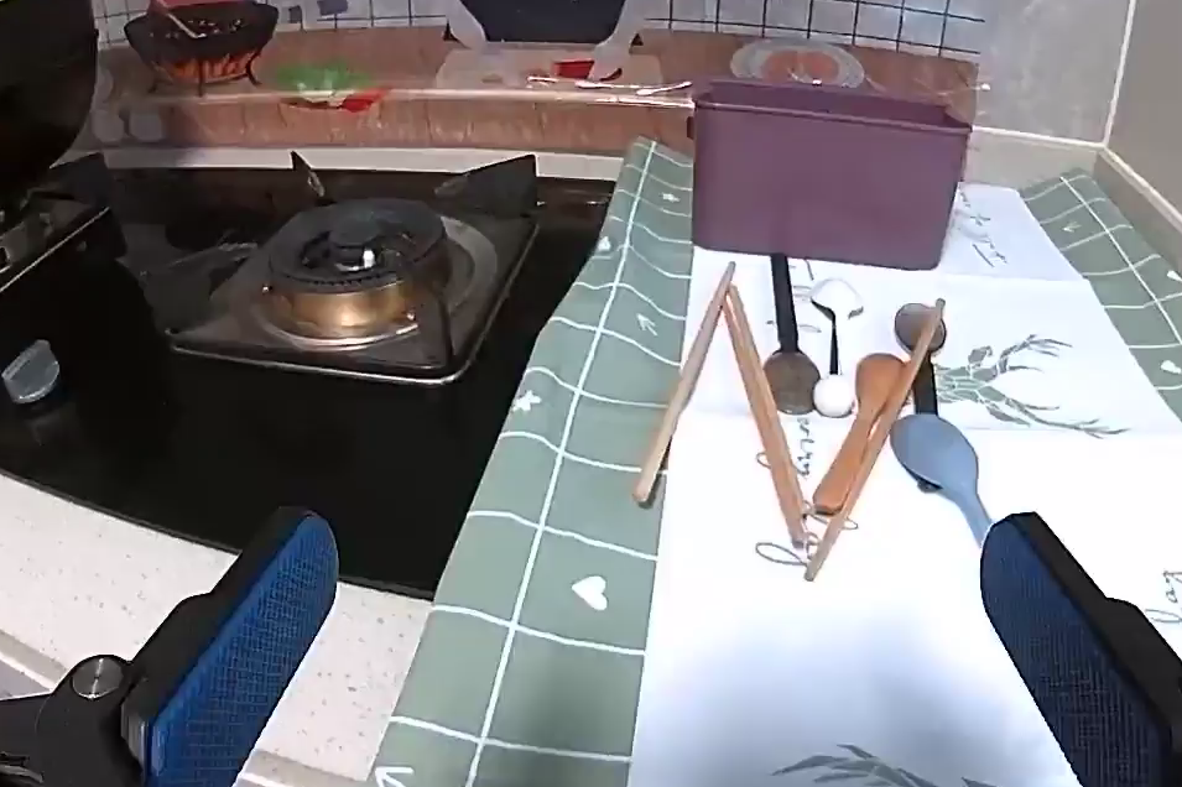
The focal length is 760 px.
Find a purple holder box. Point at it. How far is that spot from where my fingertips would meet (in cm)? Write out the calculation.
Where the fingertips would meet: at (653, 482), depth ≈ 13.1 cm
Purple holder box: at (808, 172), depth ≈ 49.2 cm
Forward = object depth - fingertip depth = 49.2 - 13.1 = 36.1 cm
Right of the fingertips ≈ 10.2 cm
Down from the fingertips ≈ -10.8 cm
Straight-line distance = √(forward² + right² + down²) = √(36.1² + 10.2² + (-10.8)²) = 39.0 cm
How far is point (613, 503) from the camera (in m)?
0.315
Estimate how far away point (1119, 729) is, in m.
0.062
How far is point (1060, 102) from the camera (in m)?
0.626
